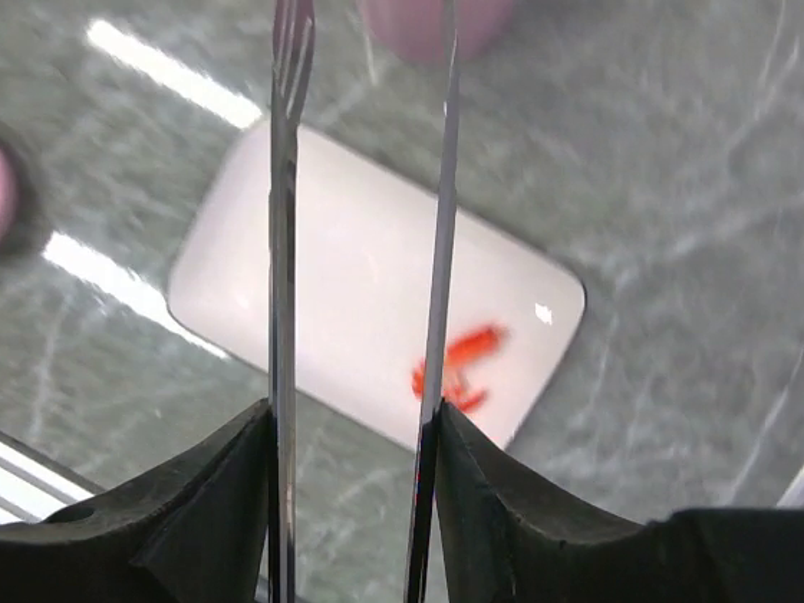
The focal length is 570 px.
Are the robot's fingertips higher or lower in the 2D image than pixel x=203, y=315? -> Lower.
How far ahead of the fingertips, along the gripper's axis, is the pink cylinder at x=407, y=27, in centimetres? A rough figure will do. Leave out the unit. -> 32
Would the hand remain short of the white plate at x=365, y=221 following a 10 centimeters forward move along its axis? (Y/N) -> Y.
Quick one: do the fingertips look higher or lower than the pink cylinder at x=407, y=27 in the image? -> Lower.
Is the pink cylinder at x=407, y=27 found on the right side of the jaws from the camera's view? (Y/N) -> Y.
